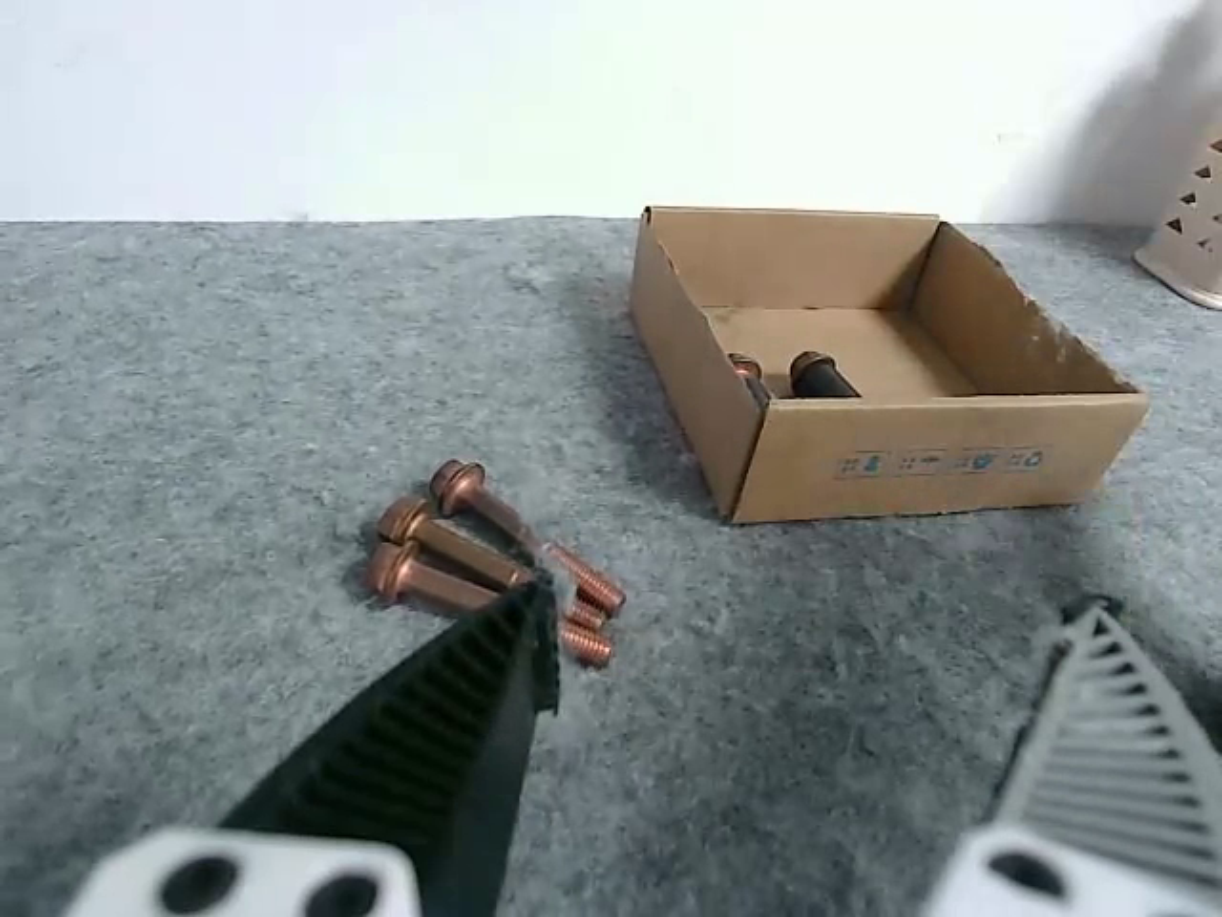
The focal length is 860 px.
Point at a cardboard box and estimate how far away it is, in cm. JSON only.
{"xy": [986, 405], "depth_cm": 29.0}
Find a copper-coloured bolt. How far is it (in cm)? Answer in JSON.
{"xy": [455, 486], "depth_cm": 28.3}
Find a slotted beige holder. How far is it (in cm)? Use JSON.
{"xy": [1180, 253], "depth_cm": 54.1}
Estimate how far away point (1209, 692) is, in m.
0.275
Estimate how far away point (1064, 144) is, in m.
0.563
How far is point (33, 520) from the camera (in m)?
0.265
